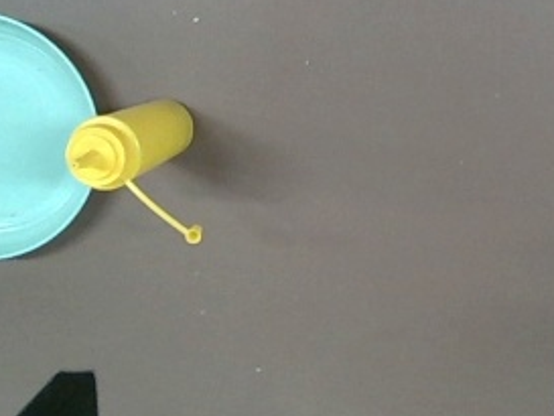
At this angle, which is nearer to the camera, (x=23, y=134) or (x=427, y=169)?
(x=427, y=169)

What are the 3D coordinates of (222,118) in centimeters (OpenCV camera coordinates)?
(-4.3, -7.3, 64.2)

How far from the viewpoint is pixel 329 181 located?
25.17 inches

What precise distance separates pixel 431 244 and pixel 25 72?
1.164 ft

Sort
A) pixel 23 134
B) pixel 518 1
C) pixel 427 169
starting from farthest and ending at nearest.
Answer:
pixel 23 134 > pixel 427 169 > pixel 518 1

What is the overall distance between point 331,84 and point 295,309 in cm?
19.0

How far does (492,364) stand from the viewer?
25.76 inches

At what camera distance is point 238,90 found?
634mm

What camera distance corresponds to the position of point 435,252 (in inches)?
25.18

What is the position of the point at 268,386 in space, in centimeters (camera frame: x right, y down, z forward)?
(-0.4, 14.8, 69.0)

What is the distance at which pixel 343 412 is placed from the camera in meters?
0.685

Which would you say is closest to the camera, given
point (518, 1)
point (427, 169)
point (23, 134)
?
point (518, 1)

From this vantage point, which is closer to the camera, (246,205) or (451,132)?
(451,132)

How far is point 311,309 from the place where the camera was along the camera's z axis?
2.191 feet

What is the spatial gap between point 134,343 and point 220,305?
81 millimetres

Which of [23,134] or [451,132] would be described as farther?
[23,134]

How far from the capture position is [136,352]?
701 millimetres

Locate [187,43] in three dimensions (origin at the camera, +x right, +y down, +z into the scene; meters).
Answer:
(-0.071, -0.132, 0.632)

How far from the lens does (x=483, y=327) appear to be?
64.8 cm

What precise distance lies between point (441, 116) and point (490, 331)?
0.603 ft

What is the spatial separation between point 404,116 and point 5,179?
12.95 inches

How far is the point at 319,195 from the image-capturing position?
0.643 meters

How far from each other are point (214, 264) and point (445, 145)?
0.215 meters
